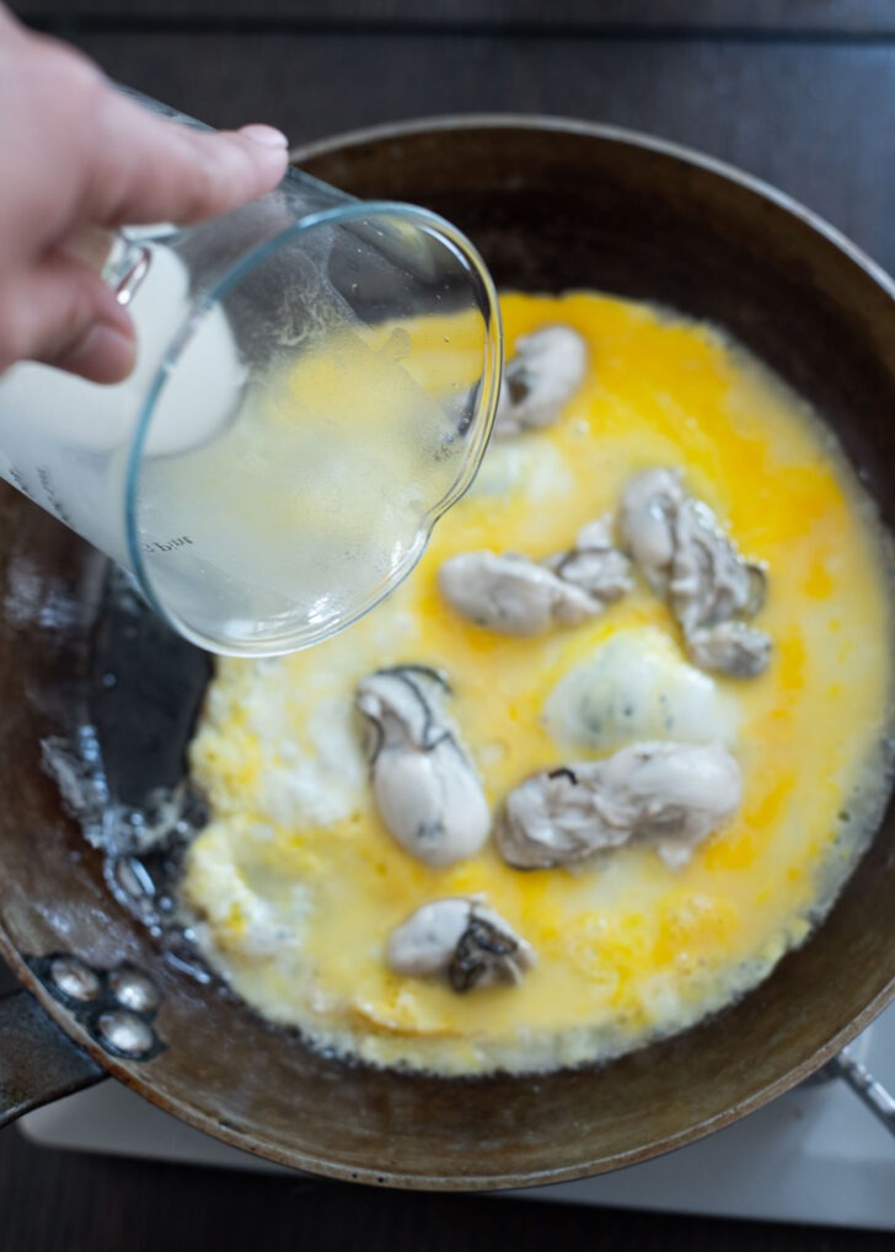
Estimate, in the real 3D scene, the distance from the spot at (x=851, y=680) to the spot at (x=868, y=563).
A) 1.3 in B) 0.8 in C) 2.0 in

A

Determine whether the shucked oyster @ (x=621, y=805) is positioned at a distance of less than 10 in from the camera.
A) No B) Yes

A

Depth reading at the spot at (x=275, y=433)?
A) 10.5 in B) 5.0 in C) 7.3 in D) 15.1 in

D

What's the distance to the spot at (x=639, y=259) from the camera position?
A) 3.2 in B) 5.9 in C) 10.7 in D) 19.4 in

D

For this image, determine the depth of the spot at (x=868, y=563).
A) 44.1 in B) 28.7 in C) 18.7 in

C

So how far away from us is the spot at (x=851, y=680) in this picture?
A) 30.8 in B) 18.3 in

B

